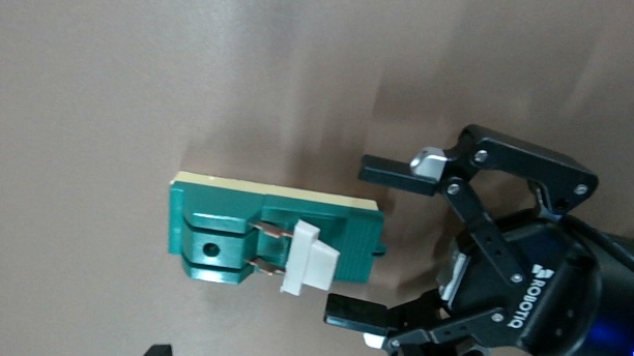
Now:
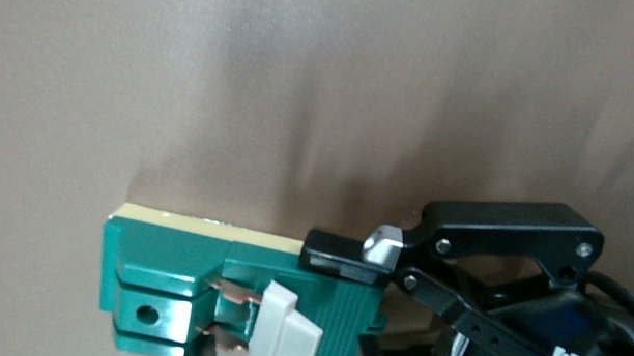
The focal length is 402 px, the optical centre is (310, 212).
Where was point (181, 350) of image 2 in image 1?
[237, 275]
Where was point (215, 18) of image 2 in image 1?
[242, 23]
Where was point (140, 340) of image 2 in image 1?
[206, 269]
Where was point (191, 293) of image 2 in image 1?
[242, 231]
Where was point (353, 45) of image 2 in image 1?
[348, 36]
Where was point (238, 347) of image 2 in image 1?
[277, 271]
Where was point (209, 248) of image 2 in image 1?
[250, 200]
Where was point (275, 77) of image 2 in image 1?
[289, 65]
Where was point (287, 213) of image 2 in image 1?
[303, 171]
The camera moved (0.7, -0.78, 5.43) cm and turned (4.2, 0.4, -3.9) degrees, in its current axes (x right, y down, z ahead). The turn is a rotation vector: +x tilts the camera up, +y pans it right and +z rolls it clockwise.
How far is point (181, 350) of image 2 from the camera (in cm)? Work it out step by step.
Same point in image 1: (237, 275)
Lens distortion: small
With the camera's turn undone = (237, 275) rotated by (-4.2, -0.4, 3.9) degrees = (228, 300)
Parallax in y = 300 - 350 = -50 px
Pixels from centre = 300 - 212 = 88 px
Depth = (focal length · move down - pixels from centre · move ahead) / parallax = (402 · (-0.78) - 88 · 5.43) / (-50) = (-313.56 - 477.84) / (-50) = -791.4 / (-50) = 15.8 cm
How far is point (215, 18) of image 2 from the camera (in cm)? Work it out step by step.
Same point in image 1: (242, 23)
Lens distortion: small
With the camera's turn undone = (242, 23) rotated by (-4.2, -0.4, 3.9) degrees = (253, 54)
Parallax in x = 253 - 215 = 38 px
Pixels from centre = 253 - 310 = -57 px
Depth = (focal length · move right - pixels from centre · move ahead) / parallax = (402 · 0.7 - (-57) · 5.43) / 38 = (281.4 - (-309.51)) / 38 = 590.91 / 38 = 15.6 cm
